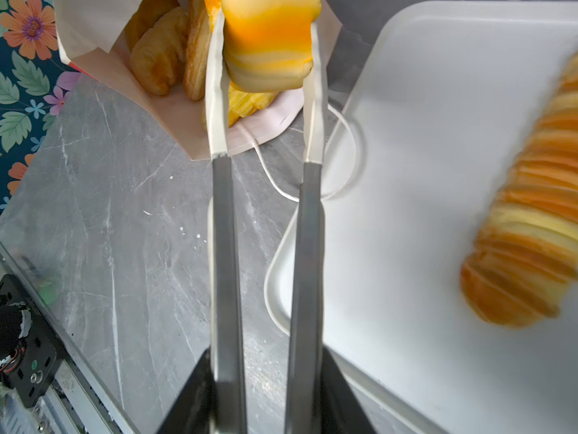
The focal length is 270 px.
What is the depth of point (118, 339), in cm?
31.0
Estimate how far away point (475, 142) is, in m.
0.214
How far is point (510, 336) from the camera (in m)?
0.174
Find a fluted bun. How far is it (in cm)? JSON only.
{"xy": [267, 33], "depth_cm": 11.5}
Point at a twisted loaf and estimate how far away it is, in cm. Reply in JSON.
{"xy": [547, 189], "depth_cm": 16.4}
